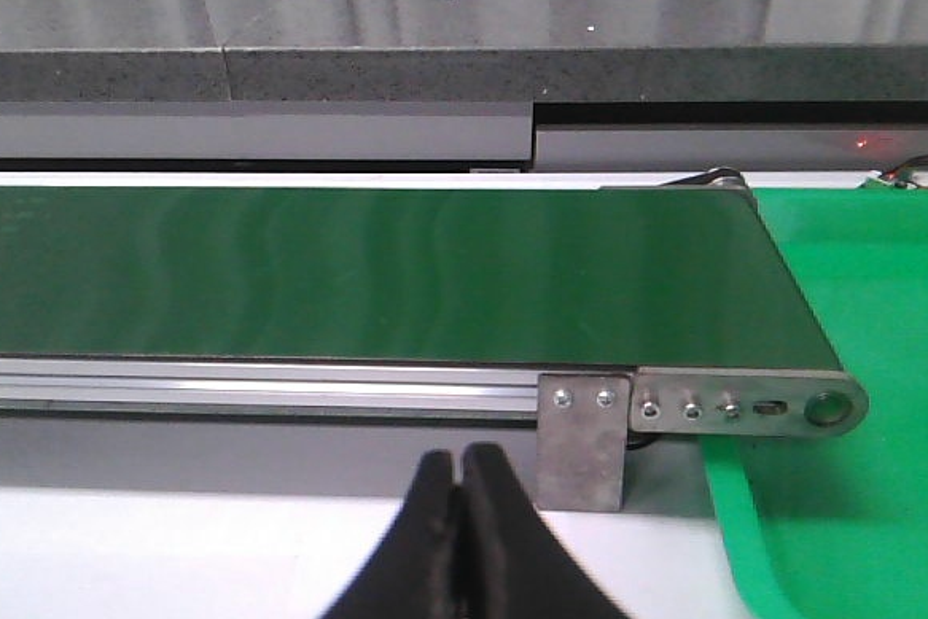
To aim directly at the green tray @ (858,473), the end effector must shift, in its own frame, down.
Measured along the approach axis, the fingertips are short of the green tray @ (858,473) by 18.1 centimeters.
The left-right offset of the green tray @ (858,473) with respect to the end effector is 16.1 centimeters right.
